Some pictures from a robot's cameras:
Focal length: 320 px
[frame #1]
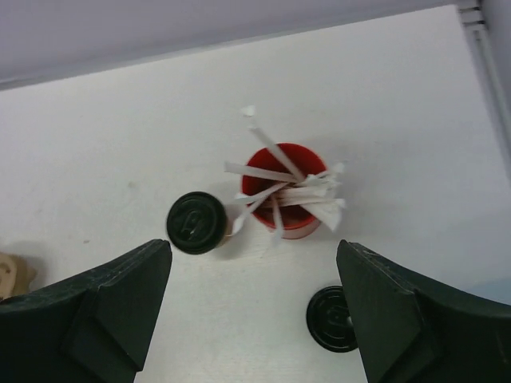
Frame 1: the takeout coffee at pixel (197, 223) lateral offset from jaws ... 7.4 cm to the left.
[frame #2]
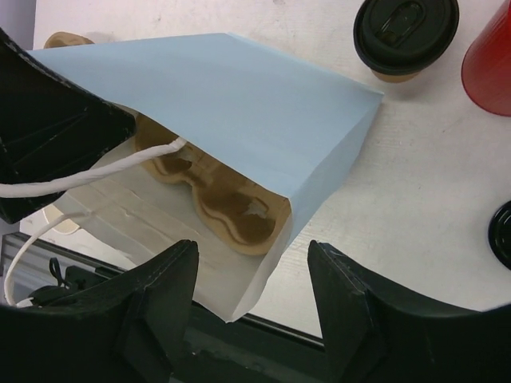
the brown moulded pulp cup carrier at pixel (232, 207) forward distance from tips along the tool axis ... 8.4 cm.
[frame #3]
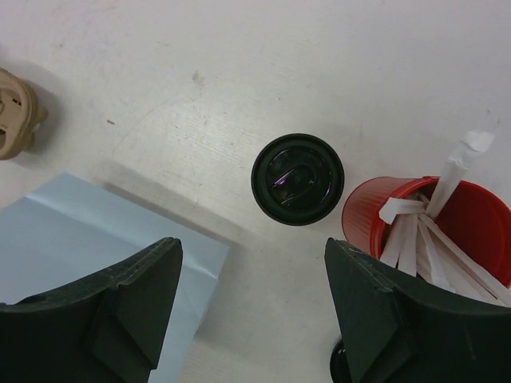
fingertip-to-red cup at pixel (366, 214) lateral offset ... 10.7 cm to the right.
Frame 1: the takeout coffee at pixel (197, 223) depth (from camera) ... 43.2 cm.
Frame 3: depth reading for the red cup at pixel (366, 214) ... 29.0 cm.
